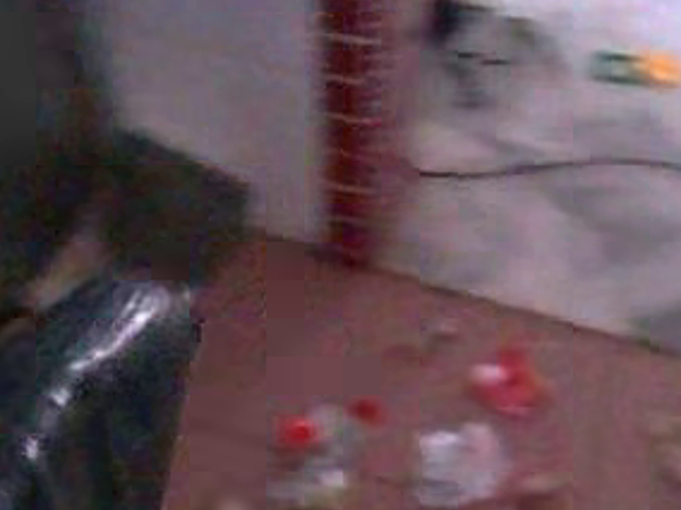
- the point at x=243, y=41 z distance from camera: 105.5 cm
- estimated depth of the point at x=310, y=118: 108.7 cm
- nearer of the point at x=27, y=381 and the point at x=497, y=451: the point at x=27, y=381
- the point at x=564, y=413 range from camera: 104.5 cm
- the point at x=310, y=118 ↔ the point at x=564, y=413 distance: 43.2 cm
